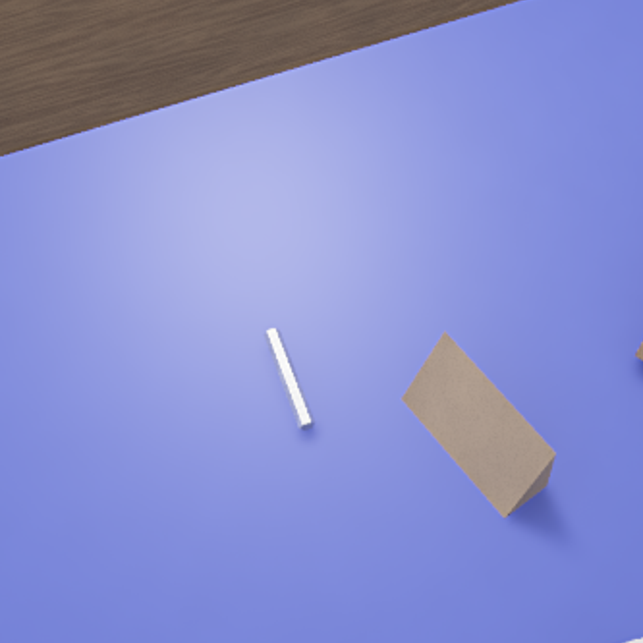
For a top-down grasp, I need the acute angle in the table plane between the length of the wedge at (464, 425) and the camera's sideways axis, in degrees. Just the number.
54
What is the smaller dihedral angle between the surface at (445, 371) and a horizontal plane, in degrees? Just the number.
56
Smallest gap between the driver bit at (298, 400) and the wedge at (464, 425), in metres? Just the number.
0.048
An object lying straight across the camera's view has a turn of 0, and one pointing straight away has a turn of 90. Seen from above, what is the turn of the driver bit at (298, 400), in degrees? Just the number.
71
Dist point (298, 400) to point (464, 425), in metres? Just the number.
0.090
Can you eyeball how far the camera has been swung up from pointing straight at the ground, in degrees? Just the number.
29
